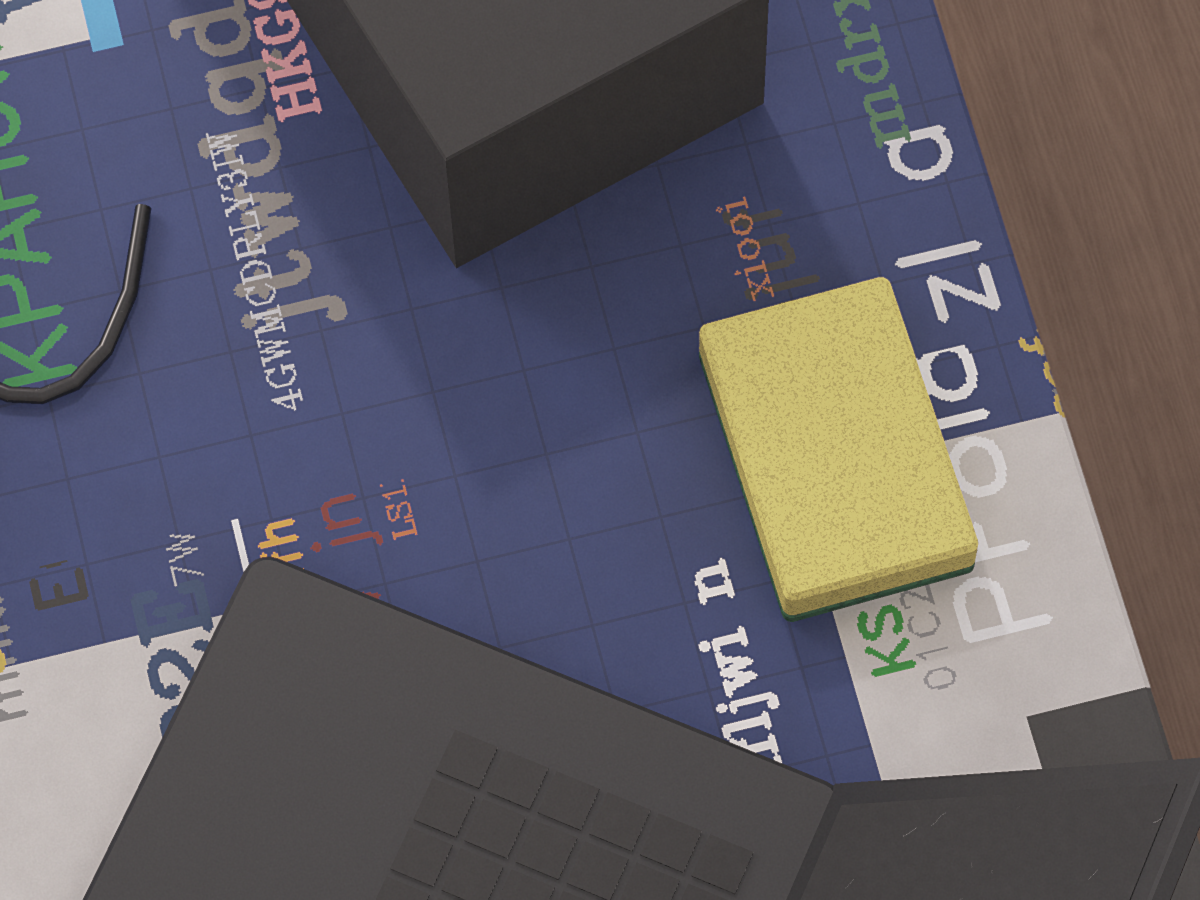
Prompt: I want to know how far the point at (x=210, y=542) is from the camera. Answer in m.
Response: 1.63

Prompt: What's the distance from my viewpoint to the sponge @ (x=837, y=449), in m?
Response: 1.62

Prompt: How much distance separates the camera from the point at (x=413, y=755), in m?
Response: 1.59

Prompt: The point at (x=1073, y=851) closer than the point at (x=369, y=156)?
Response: yes

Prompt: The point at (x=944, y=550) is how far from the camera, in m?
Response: 1.60

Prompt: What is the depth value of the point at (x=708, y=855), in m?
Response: 1.58

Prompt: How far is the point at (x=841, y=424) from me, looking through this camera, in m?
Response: 1.62

